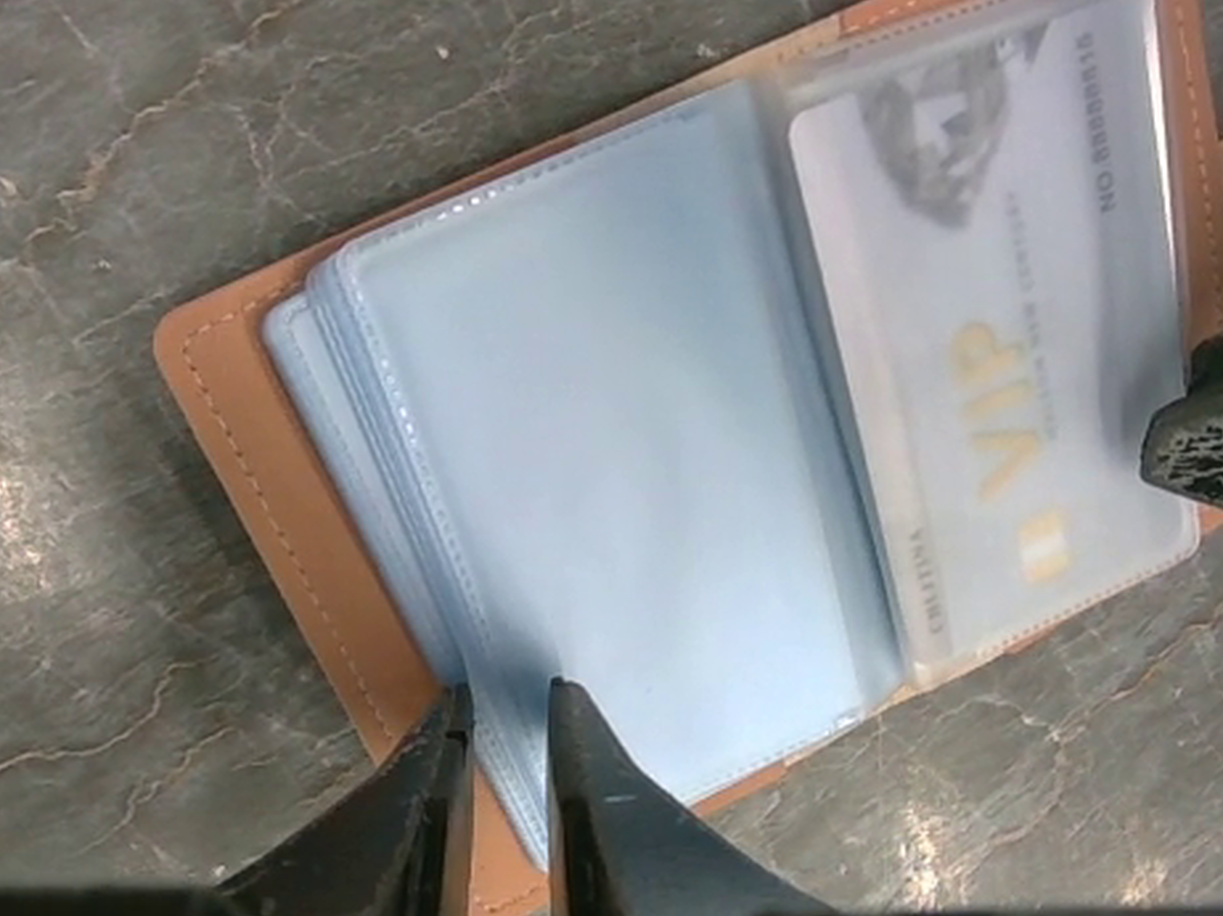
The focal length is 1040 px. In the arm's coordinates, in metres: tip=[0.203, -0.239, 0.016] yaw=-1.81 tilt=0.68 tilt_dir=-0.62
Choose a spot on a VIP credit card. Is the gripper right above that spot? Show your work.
VIP credit card: at (978, 165)
Where the gripper would land: (507, 717)
Error right in the picture: about 0.068 m
Error up in the picture: about 0.076 m
Picture right, in the arm's axes = (cos(yaw), sin(yaw)) = (cos(-1.81), sin(-1.81)) = (-0.237, -0.972)
Picture up, in the arm's axes = (-sin(yaw), cos(yaw)) = (0.972, -0.237)
Move = error right * picture right + error up * picture up = 0.068 * (-0.237, -0.972) + 0.076 * (0.972, -0.237) = (0.058, -0.084) m
Target = tip + move = (0.203, -0.239) + (0.058, -0.084) = (0.261, -0.323) m
Distance to move = sqrt(0.058^2 + (-0.084)^2) = 0.102 m
Lined up (within 0.02 m)? 0.102 >= 0.02, so no
